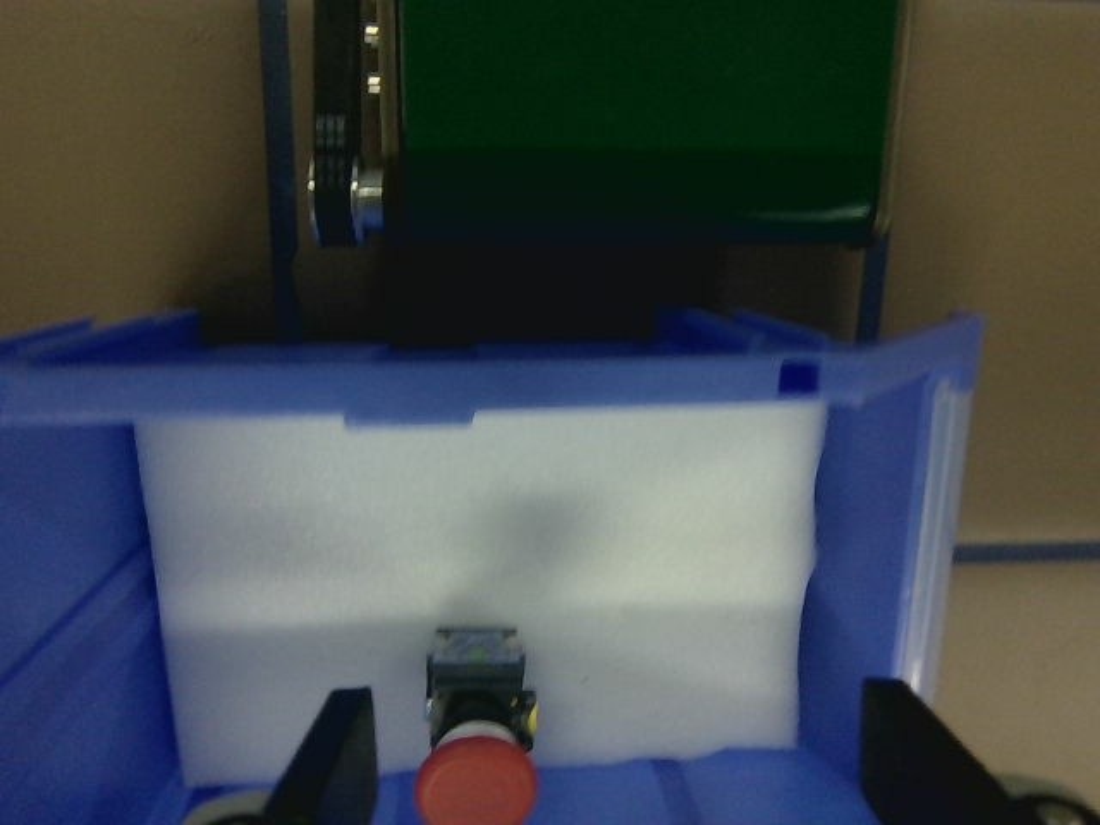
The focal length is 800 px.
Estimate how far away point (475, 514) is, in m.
0.31
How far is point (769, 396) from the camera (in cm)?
19.3
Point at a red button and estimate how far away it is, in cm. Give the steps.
Position in the image: (478, 781)
Edge pixels: (416, 781), (537, 781)
Span in pixels = 537 − 416 = 121 px
True span ≈ 3.9 cm
Depth = focal length × true span ÷ span in pixels = 800 × 3.9 ÷ 121 = 25.8 cm
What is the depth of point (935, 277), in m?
0.33
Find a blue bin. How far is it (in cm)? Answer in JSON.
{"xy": [86, 717], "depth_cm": 25.6}
